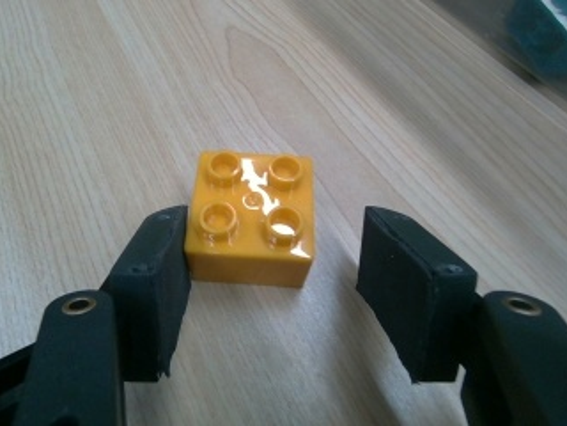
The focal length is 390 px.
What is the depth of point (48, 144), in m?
0.135
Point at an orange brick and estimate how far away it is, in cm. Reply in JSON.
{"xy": [250, 226], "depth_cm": 8.7}
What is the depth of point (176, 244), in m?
0.081
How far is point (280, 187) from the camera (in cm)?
9.1
